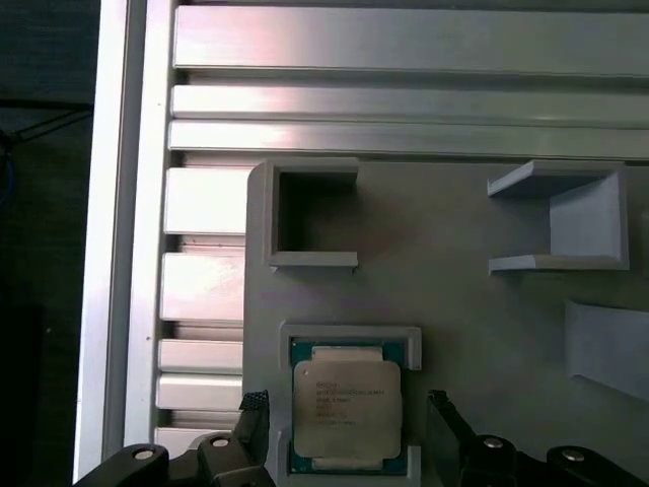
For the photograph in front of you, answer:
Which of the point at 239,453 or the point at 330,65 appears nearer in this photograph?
the point at 239,453

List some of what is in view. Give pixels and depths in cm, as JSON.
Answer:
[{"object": "cpu", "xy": [346, 418], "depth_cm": 15.8}]

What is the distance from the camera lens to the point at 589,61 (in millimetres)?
188

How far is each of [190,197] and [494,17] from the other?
16.8cm

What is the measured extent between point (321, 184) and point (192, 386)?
10.9 centimetres

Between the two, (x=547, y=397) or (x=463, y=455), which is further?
(x=547, y=397)

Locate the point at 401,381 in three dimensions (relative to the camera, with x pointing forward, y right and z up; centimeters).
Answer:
(17.4, 3.4, -5.8)

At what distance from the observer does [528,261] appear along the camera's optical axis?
0.14 m

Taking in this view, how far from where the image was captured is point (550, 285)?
0.18 m

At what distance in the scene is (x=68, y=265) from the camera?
1.03 metres

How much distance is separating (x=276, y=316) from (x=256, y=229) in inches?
1.55

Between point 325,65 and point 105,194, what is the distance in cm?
12.0

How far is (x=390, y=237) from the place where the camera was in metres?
0.18

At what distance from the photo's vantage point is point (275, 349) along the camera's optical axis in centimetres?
17.6

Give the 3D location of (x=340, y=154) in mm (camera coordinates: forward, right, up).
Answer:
(188, 8, 43)

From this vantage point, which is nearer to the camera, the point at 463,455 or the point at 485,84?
the point at 463,455

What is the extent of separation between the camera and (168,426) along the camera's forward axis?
0.18 metres

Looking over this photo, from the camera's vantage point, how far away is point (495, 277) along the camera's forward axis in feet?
0.58
